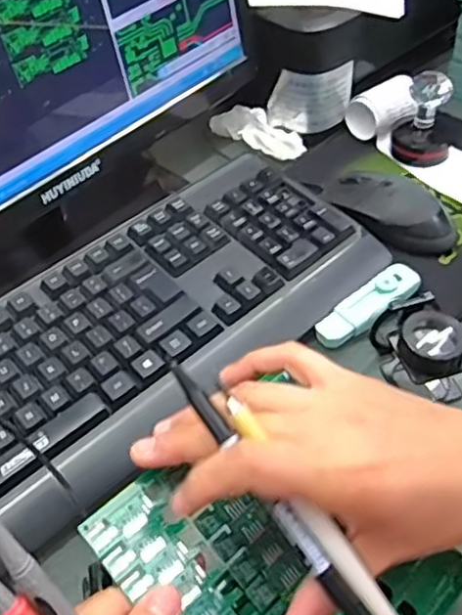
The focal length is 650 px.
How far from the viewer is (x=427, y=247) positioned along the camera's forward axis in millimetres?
515

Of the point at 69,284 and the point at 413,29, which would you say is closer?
the point at 69,284

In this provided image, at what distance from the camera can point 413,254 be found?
0.514 m

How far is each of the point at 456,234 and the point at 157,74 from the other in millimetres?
274

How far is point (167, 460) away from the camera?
0.298m

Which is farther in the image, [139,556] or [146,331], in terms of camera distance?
[146,331]

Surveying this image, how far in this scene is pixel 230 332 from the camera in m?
0.451

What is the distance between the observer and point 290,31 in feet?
1.848

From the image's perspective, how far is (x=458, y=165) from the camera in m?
0.597

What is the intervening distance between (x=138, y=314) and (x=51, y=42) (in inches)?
7.87

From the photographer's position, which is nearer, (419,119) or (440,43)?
(419,119)

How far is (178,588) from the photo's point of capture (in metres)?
0.301

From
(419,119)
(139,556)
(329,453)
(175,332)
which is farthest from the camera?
(419,119)

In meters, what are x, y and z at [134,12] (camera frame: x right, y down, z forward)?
(-0.073, -0.224, 0.481)

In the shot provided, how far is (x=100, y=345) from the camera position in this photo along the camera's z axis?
43.6 cm

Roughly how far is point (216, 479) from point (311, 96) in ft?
1.421

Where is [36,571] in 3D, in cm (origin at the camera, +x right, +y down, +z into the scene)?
(-7.6, 10.3, 25.8)

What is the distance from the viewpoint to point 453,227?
53.6 cm

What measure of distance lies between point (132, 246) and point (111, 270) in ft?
0.087

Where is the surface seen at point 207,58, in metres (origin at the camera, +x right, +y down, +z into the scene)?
(-0.021, -0.215, 0.553)

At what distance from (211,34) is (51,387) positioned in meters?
0.329

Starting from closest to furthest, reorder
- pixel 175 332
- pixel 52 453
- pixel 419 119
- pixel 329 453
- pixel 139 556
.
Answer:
pixel 329 453 → pixel 139 556 → pixel 52 453 → pixel 175 332 → pixel 419 119

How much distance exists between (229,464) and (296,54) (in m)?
0.430
